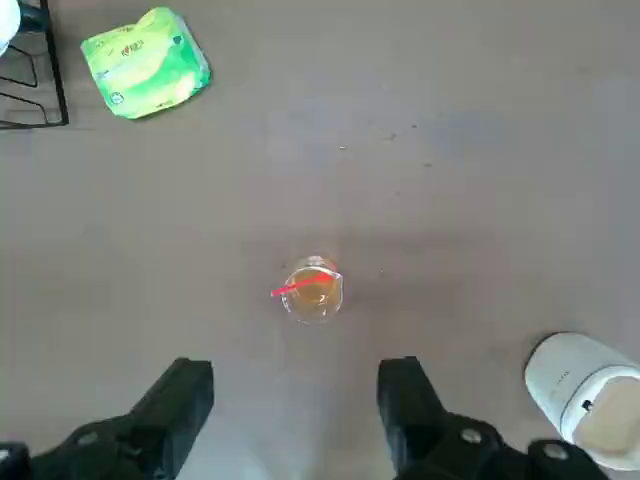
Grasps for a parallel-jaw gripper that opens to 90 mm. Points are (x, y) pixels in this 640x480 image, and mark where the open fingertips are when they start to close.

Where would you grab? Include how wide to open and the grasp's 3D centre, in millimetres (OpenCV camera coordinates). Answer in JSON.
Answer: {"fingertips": [[281, 276], [344, 288]], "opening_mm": 90, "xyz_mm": [-14, 55, 545]}

